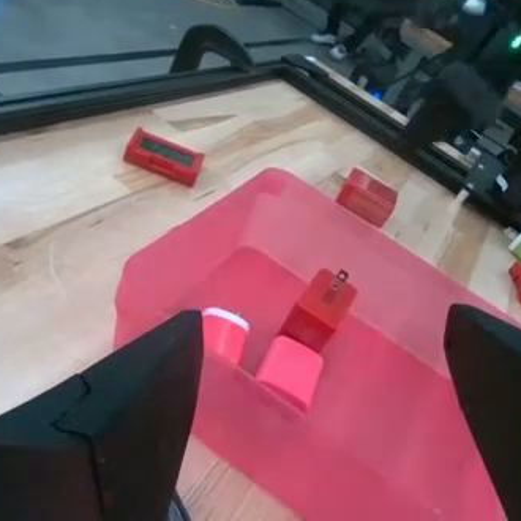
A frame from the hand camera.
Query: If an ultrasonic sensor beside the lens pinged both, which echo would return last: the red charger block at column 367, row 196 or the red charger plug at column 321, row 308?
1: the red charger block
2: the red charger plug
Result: 1
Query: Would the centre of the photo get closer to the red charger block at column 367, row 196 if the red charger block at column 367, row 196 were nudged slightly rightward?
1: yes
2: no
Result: 2
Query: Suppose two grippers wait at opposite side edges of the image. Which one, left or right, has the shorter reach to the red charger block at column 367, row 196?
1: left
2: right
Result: 2
